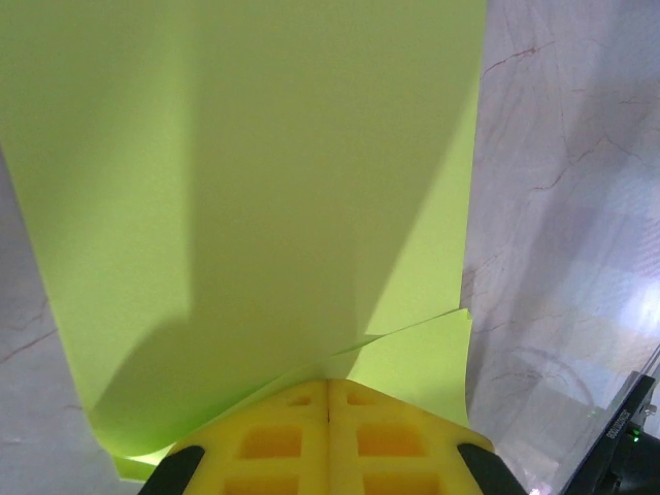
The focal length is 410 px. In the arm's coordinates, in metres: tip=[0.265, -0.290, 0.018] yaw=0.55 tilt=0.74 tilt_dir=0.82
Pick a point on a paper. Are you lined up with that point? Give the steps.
Paper: at (241, 172)
Where the gripper would land if lowered vertically: (321, 398)
Error right in the image ≈ -0.018 m
Error up in the image ≈ 0.053 m
Image right, in the arm's axes = (cos(yaw), sin(yaw)) = (cos(0.55), sin(0.55)) = (0.853, 0.523)
Image up, in the arm's axes = (-sin(yaw), cos(yaw)) = (-0.523, 0.853)
Move = error right × image right + error up × image up = -0.018 × (0.853, 0.523) + 0.053 × (-0.523, 0.853) = (-0.043, 0.036) m
Target = tip + move = (0.265, -0.290) + (-0.043, 0.036) = (0.222, -0.254) m
Distance to move = √((-0.043)² + 0.036²) = 0.056 m
Lined up (within 0.02 m)? 0.056 ≥ 0.02, so no
